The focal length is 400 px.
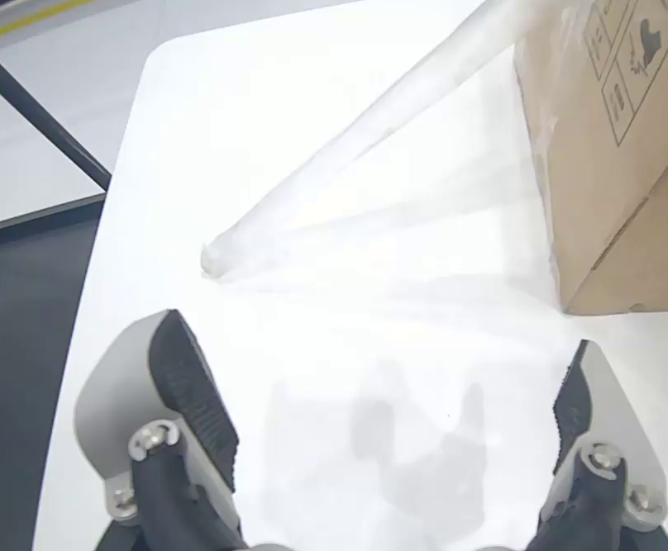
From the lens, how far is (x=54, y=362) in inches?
20.99

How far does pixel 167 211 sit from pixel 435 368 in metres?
0.246

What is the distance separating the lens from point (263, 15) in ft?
5.165

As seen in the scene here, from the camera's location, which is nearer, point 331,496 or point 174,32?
point 331,496

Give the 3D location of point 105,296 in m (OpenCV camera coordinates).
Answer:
(-0.168, 0.016, 0.307)

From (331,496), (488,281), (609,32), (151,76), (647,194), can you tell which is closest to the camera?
(647,194)

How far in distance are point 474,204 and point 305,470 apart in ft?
0.674

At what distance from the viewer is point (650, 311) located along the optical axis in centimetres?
20.7

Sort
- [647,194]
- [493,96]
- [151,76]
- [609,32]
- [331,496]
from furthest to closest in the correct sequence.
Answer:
1. [151,76]
2. [493,96]
3. [331,496]
4. [609,32]
5. [647,194]

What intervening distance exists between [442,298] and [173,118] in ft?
0.996

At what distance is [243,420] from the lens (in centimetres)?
23.8

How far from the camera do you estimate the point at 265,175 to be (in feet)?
1.089

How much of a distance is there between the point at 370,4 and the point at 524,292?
34.0cm

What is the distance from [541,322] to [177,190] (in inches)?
11.66

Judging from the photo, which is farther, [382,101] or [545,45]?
[545,45]

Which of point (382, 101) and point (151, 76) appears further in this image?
point (151, 76)

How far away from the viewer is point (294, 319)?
0.264 m

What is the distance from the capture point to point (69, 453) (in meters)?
0.249

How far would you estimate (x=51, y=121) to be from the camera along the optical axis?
1.766 feet

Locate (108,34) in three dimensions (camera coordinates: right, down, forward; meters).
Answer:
(-0.896, -0.956, 1.727)

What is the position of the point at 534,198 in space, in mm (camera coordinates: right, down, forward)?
(137, -53, 264)

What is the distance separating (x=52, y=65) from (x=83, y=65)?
0.152 metres

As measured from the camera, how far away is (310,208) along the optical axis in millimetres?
306
